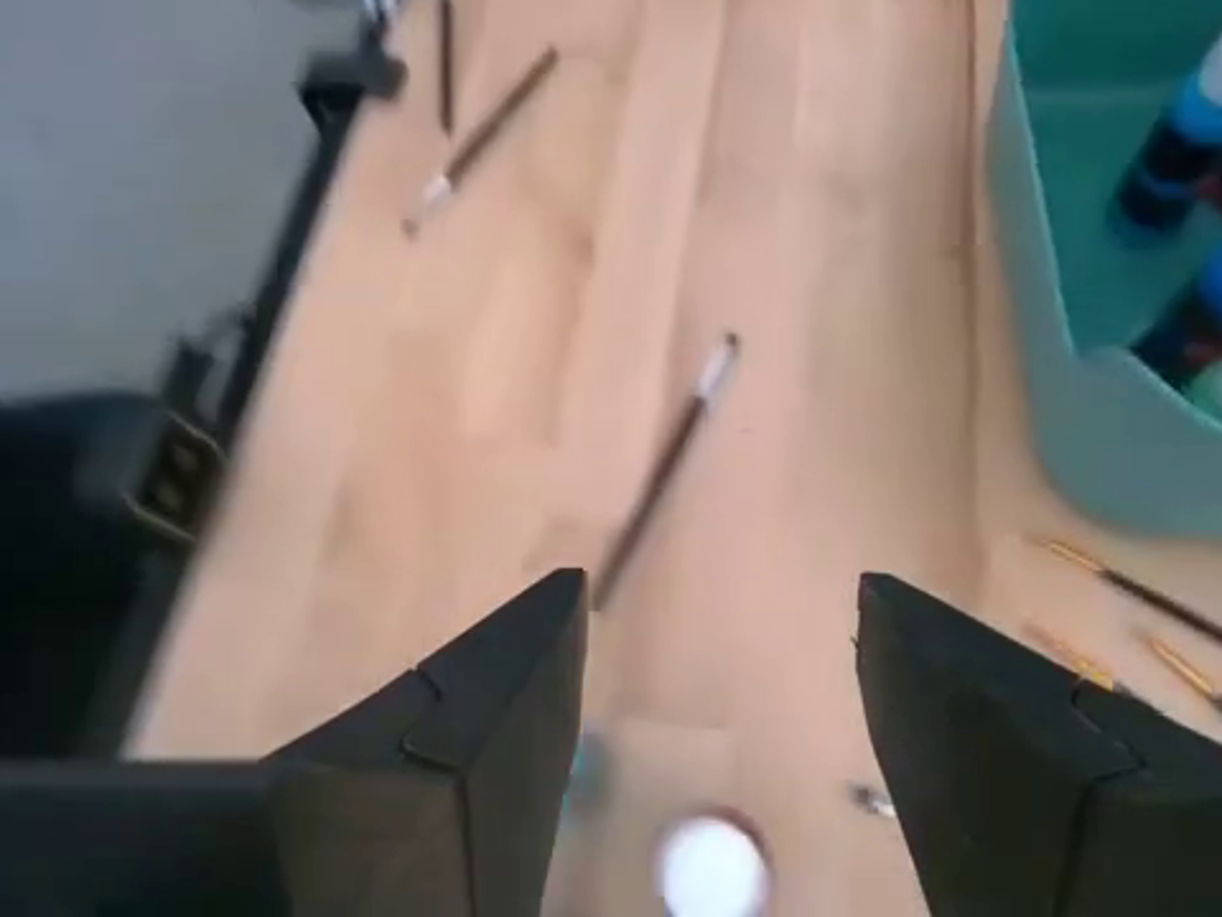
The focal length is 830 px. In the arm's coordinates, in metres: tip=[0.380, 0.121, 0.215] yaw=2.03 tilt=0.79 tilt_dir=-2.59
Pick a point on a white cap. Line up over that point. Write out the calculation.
White cap: at (716, 864)
Where the gripper would land: (739, 758)
Error right in the image ≈ -0.007 m
Error up in the image ≈ -0.034 m
Image right, in the arm's axes = (cos(yaw), sin(yaw)) = (cos(2.03), sin(2.03)) = (-0.443, 0.896)
Image up, in the arm's axes = (-sin(yaw), cos(yaw)) = (-0.896, -0.443)
Move = error right * image right + error up * image up = -0.007 * (-0.443, 0.896) + (-0.034) * (-0.896, -0.443) = (0.034, 0.009) m
Target = tip + move = (0.380, 0.121) + (0.034, 0.009) = (0.414, 0.130) m
Length of the move = sqrt(0.034^2 + 0.009^2) = 0.035 m
Lined up already (within 0.02 m)? 0.035 >= 0.02, so no
